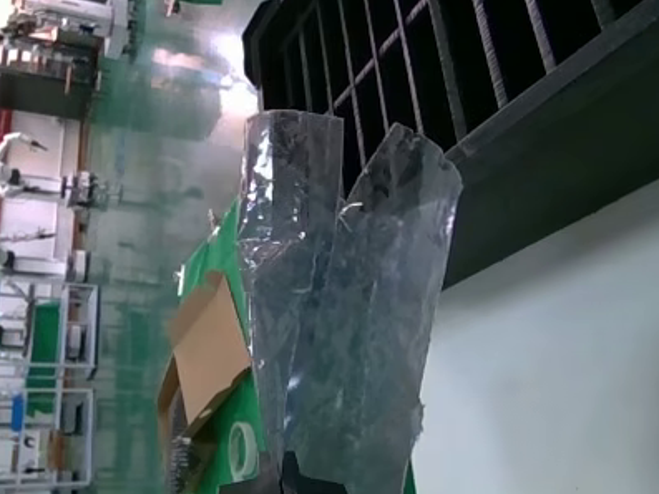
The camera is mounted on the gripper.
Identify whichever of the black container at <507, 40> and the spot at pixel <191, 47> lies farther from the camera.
the spot at pixel <191, 47>
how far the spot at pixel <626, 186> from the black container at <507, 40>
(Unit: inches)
around 5.1 inches
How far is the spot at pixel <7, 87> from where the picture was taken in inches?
around 288.4 inches
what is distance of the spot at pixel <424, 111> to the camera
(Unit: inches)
around 19.6 inches
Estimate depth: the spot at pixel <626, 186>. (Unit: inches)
around 18.4 inches
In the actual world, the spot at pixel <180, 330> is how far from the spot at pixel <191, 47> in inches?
around 142.1 inches
